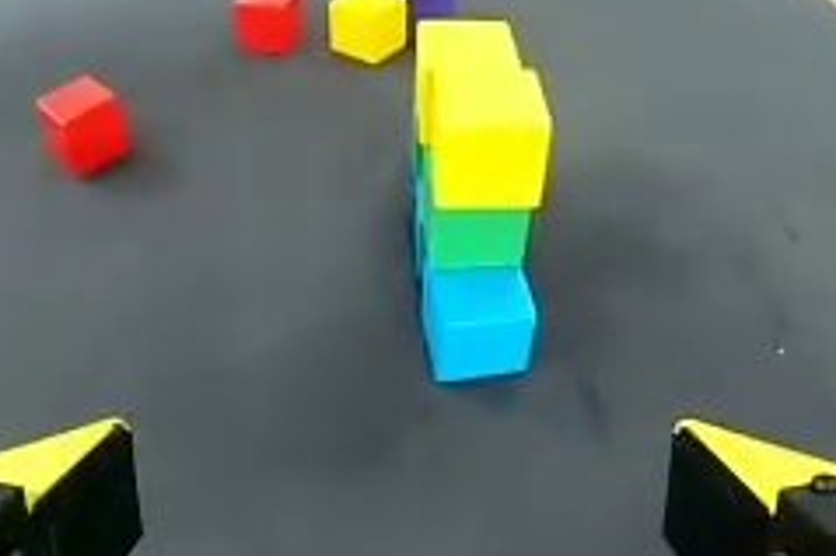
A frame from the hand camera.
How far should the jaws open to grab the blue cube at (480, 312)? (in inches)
1.3

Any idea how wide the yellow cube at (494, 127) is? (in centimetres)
3.1

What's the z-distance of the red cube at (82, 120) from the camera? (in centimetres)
30.0

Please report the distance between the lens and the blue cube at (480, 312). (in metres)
0.219

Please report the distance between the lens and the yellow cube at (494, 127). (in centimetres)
19.4

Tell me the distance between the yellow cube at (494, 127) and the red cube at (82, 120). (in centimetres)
20.1

